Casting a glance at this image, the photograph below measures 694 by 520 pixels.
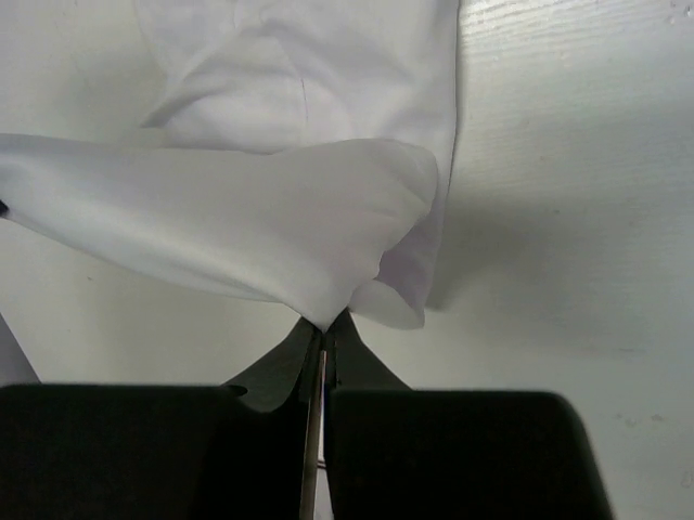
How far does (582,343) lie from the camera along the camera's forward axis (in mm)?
262

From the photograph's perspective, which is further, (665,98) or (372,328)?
(372,328)

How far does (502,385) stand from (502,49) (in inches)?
8.45

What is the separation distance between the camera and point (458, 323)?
0.293 m

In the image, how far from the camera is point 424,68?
230 millimetres

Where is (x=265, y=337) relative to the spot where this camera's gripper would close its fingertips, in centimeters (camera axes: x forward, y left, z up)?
(23.2, 6.8, -4.7)

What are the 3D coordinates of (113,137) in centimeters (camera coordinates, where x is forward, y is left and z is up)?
(35.5, 19.7, 10.9)

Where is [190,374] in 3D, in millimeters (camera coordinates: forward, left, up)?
(458, 170, -117)

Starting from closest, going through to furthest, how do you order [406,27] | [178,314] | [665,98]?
[665,98] < [406,27] < [178,314]

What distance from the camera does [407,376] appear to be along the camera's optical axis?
0.332 m

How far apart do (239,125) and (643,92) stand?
239mm

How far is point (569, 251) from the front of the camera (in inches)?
9.54

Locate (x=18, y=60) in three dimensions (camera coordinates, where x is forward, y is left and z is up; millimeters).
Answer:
(363, 283, 178)

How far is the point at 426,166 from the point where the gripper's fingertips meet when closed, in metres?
0.132

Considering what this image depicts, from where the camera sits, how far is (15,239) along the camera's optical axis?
0.493 metres

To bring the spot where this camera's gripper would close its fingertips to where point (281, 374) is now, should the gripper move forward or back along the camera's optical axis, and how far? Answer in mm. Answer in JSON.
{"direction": "back", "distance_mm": 65}

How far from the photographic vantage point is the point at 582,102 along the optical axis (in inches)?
8.24

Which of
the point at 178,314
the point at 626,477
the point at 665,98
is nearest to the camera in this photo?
the point at 665,98

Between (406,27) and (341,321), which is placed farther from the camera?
(406,27)

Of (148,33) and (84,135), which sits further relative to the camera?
(84,135)

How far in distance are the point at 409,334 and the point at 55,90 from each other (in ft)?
1.184

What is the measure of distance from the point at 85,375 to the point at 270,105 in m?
0.487

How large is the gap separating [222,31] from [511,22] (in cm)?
17.7

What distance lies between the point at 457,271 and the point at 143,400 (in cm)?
25.9

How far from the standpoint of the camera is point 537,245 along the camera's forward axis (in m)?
0.248

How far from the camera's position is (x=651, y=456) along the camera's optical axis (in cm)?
27.5

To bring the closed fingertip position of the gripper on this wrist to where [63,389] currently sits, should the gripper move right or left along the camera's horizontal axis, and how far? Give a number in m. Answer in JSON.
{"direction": "left", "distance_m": 0.017}
